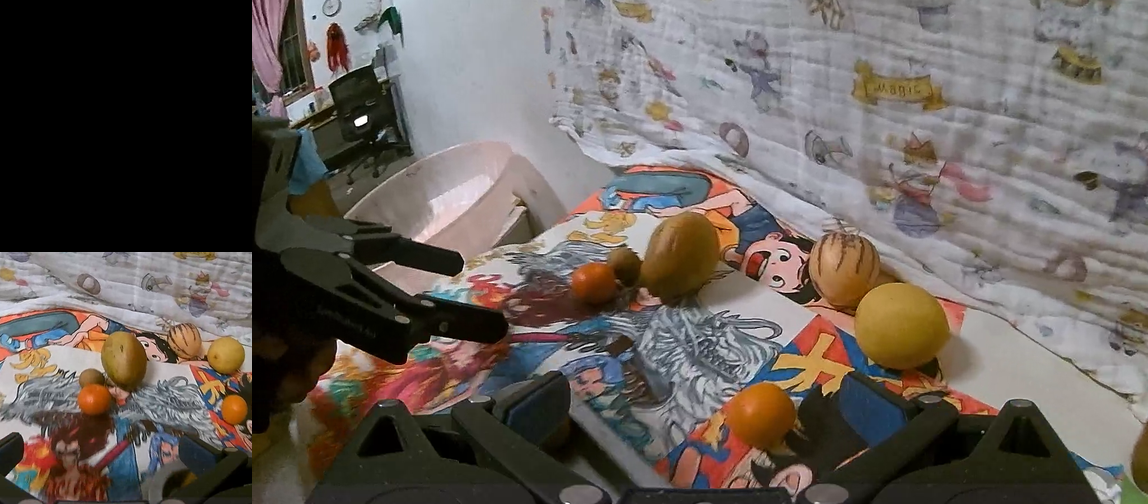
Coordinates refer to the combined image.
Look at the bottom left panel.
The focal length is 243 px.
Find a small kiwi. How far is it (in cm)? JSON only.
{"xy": [91, 376], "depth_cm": 26.0}
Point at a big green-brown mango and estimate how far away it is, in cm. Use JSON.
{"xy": [124, 358], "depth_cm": 26.5}
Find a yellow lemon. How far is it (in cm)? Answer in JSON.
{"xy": [226, 356], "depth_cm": 31.6}
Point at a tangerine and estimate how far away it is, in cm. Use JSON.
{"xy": [94, 398], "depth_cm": 23.5}
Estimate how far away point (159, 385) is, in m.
0.302
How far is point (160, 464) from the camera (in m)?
0.204
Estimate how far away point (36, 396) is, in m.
0.252
